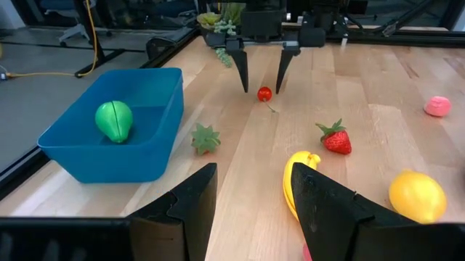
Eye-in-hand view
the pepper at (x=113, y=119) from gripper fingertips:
27.3 centimeters
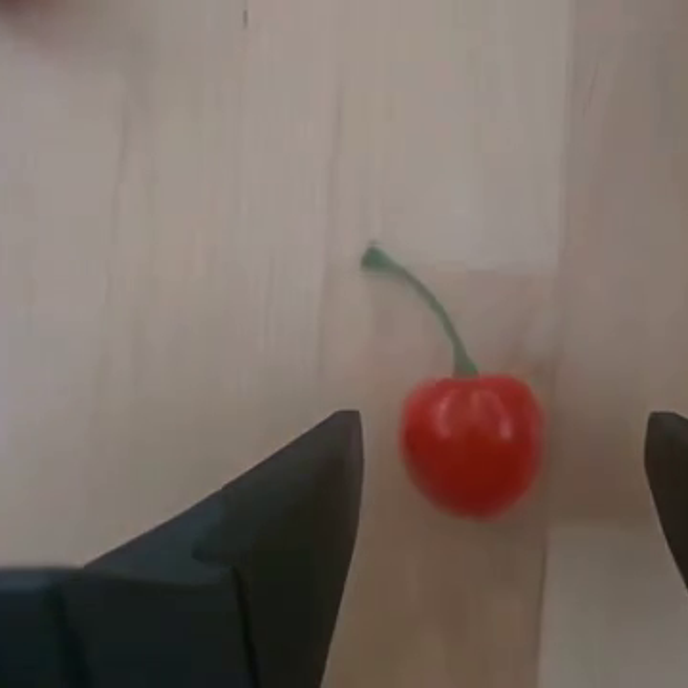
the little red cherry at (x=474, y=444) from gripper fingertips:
0.5 centimeters
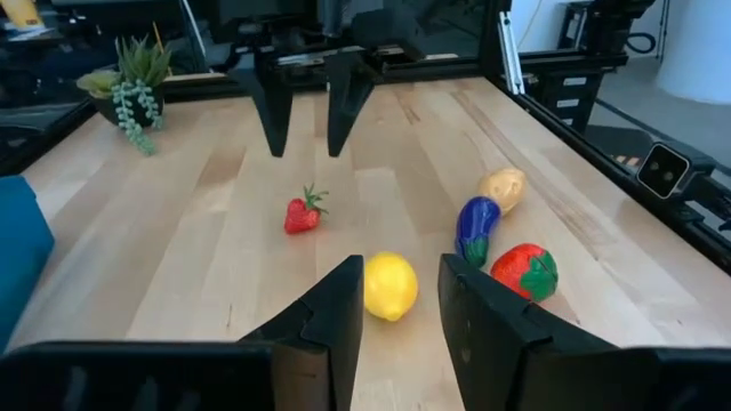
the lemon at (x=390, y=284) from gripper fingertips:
14.6 centimeters
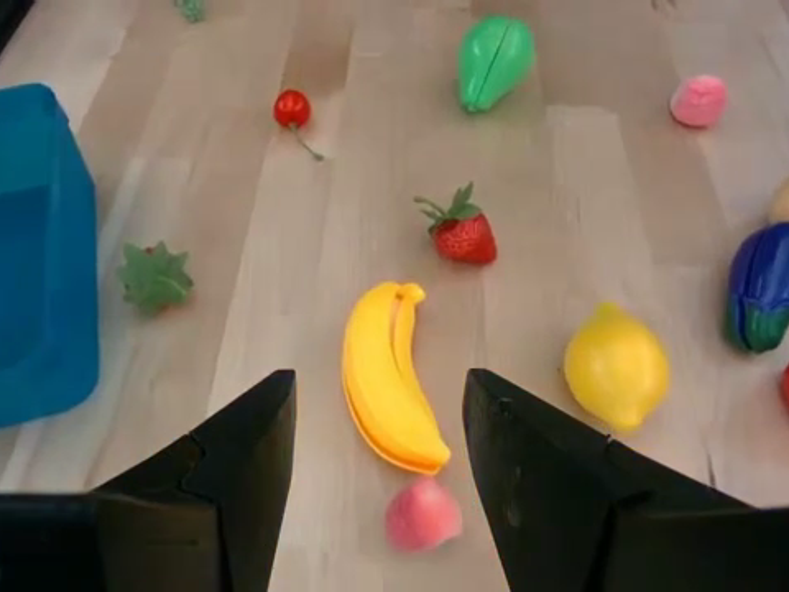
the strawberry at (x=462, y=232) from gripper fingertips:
19.4 centimeters
